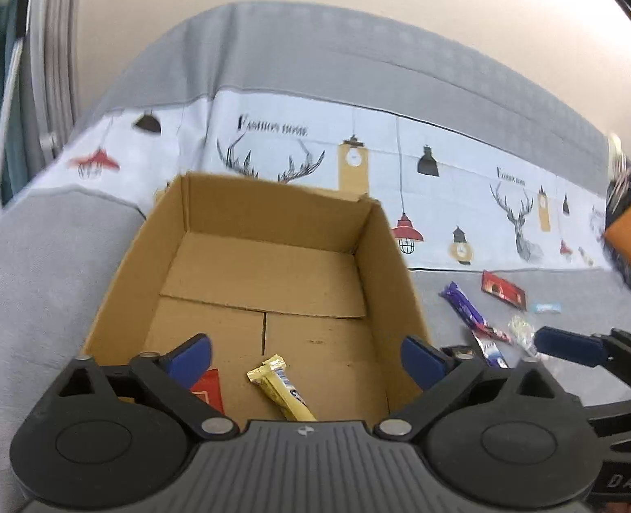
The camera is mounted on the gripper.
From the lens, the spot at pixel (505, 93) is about 62 cm away.
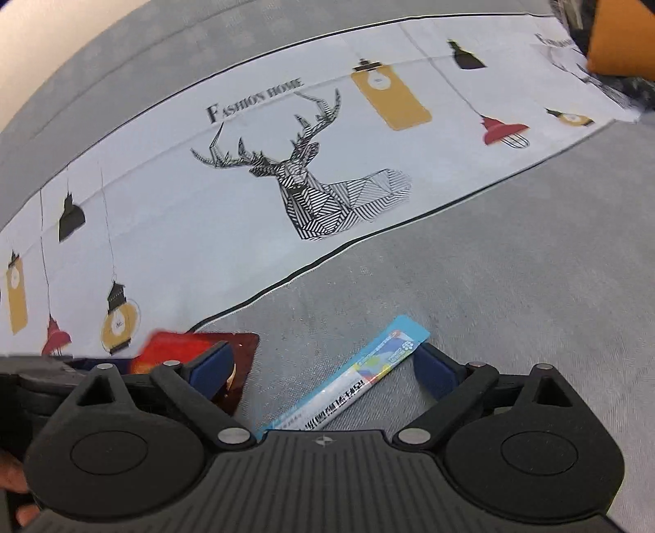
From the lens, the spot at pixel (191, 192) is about 30 cm away.
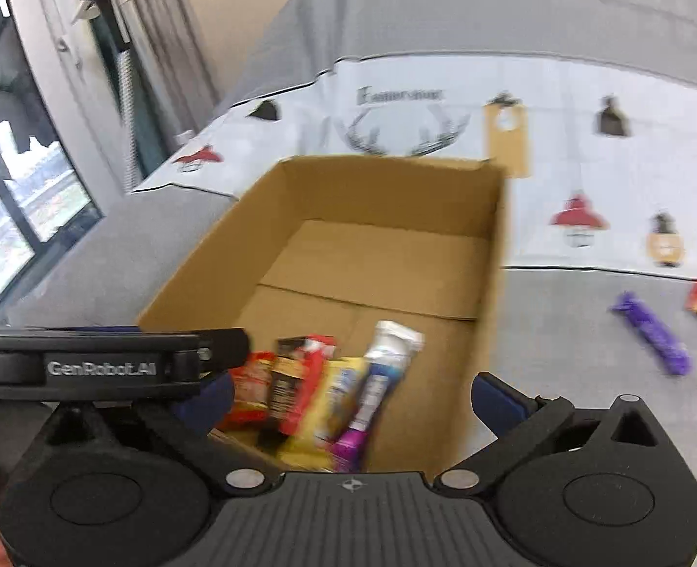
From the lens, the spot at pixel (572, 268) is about 40 cm away.
